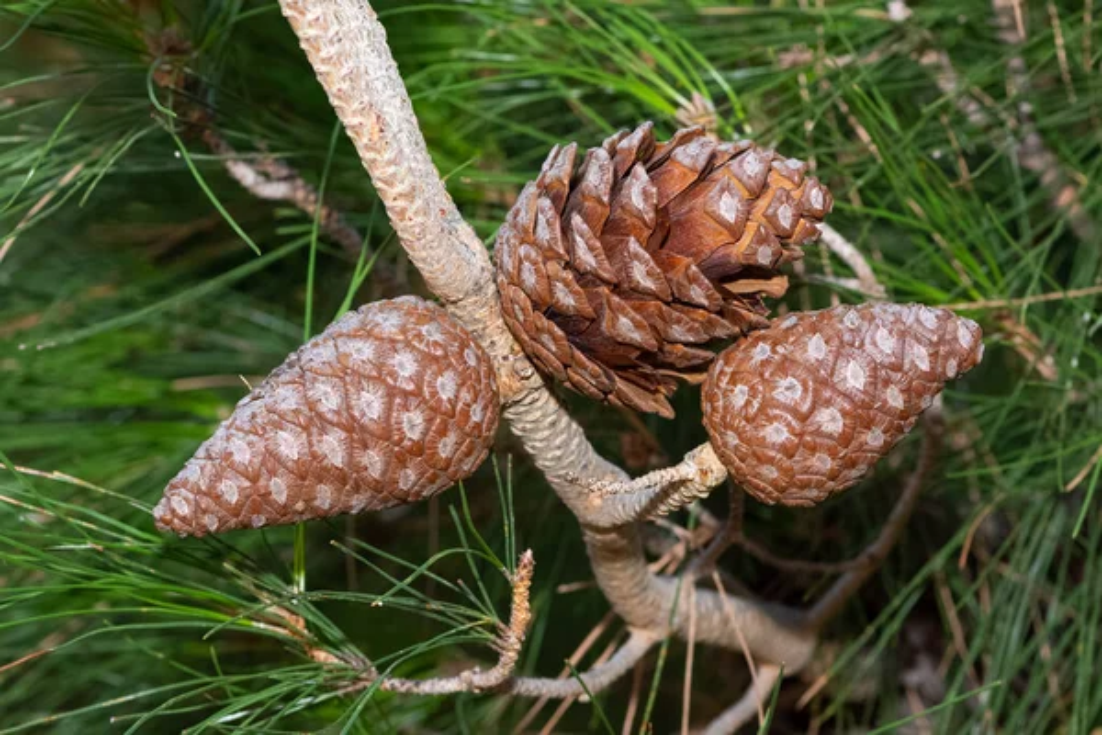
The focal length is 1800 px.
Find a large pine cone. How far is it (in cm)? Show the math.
Pixel: (344, 425)
Edge pixels: (157, 520), (487, 359)
Span in pixels = sqrt((487 - 157)**2 + (520 - 359)**2) = 367 px
True span ~ 8.3 cm
Depth = focal length * true span / span in pixels = 1800 * 8.3 / 367 = 40.7 cm
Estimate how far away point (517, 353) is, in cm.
43.5
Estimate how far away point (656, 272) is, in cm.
41.2
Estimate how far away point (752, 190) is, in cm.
41.4
